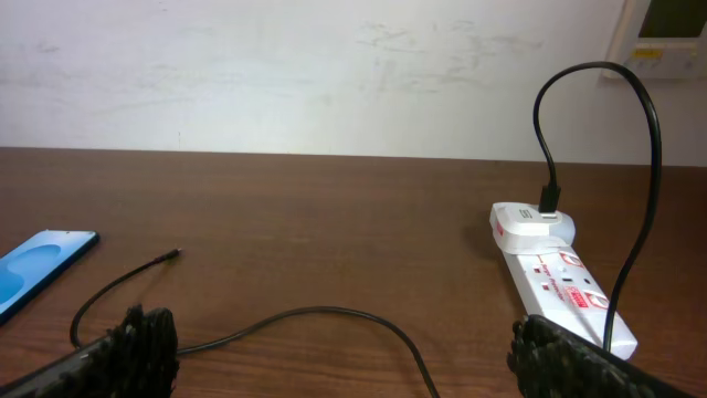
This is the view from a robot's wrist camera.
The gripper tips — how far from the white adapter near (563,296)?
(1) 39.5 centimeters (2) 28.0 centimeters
2
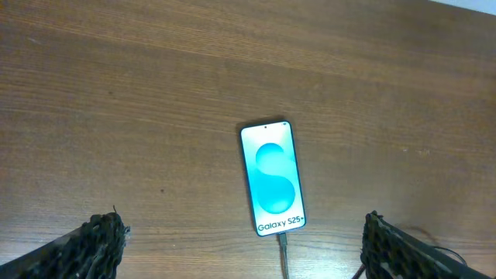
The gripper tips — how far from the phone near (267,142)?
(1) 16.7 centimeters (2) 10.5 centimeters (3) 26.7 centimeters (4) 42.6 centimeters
3
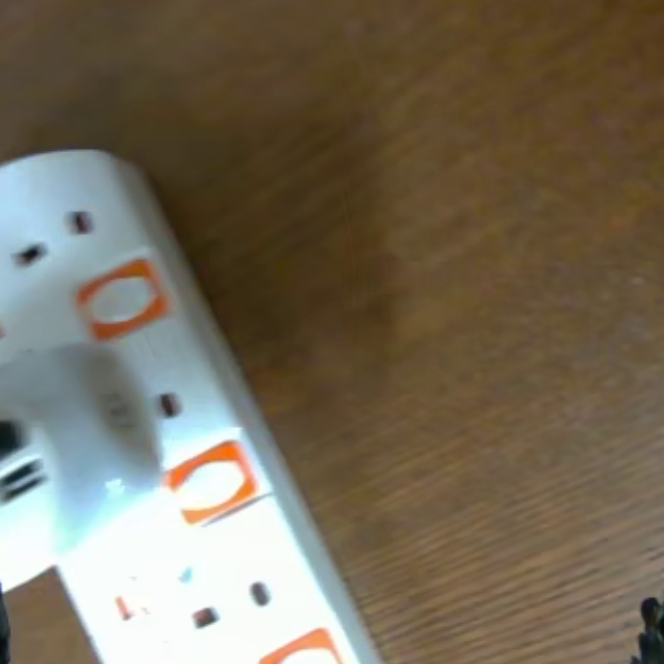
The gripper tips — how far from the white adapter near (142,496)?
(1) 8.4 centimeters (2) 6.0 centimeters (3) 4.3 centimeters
1
